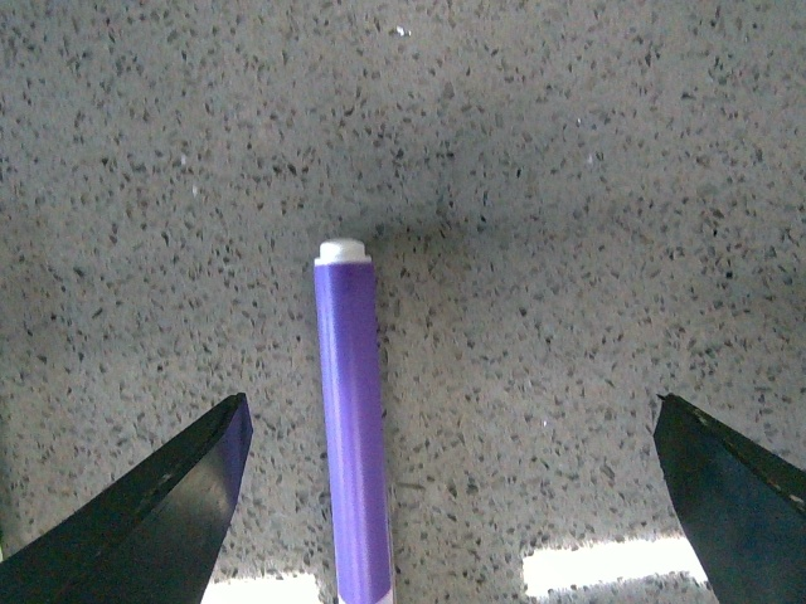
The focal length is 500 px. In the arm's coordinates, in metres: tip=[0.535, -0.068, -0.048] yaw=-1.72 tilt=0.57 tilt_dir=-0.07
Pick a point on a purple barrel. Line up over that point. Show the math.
Purple barrel: pixel (351, 442)
Spot straight below the gripper: (438, 390)
Offset right in the picture ≈ -0.023 m
Offset up in the picture ≈ -0.013 m
Picture right, in the arm's axes = (cos(yaw), sin(yaw)) = (cos(-1.72), sin(-1.72)) = (-0.149, -0.989)
Picture up, in the arm's axes = (-sin(yaw), cos(yaw)) = (0.989, -0.149)
Move = offset right × picture right + offset up × picture up = -0.023 × (-0.149, -0.989) + (-0.013) × (0.989, -0.149) = (-0.009, 0.025) m
New position = tip + move = (0.535, -0.068) + (-0.009, 0.025) = (0.526, -0.043) m
Length of the move = √((-0.009)² + 0.025²) = 0.027 m
Lined up already (within 0.02 m)? 0.027 ≥ 0.02, so no
